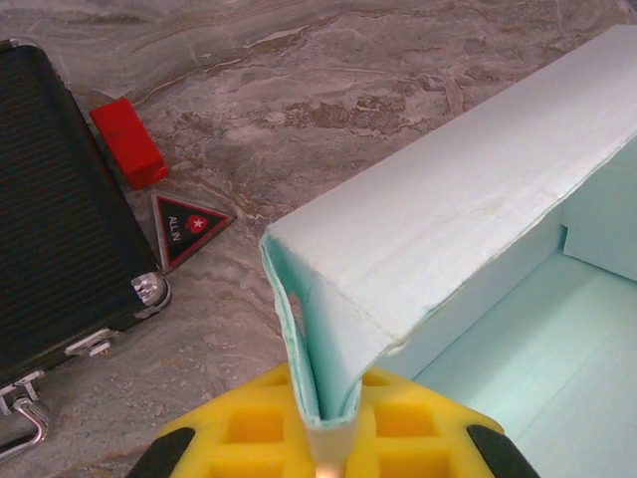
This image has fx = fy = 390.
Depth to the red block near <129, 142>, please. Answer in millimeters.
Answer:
roughly 289 millimeters
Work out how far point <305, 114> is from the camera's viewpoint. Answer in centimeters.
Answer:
roughly 35.9 centimeters
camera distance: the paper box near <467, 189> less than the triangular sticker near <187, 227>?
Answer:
yes
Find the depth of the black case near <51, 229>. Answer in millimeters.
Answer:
roughly 227 millimeters
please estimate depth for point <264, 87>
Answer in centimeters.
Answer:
roughly 35.9 centimeters
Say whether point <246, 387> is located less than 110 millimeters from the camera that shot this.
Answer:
yes
